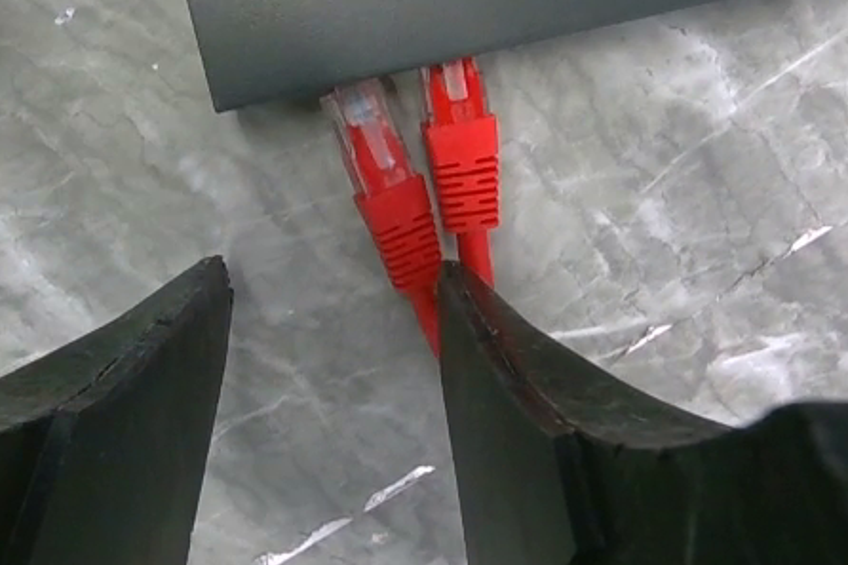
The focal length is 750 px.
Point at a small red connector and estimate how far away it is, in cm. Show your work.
Location: (459, 128)
Endpoints: (436, 180), (496, 167)
Size in pixels = sqrt((496 - 436)^2 + (180 - 167)^2) = 61 px
Actual size: about 1.1 cm
Depth = focal length * actual size / size in pixels = 750 * 1.1 / 61 = 13.5 cm
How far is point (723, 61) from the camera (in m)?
0.154
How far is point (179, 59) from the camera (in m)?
0.150
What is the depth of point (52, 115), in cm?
15.1
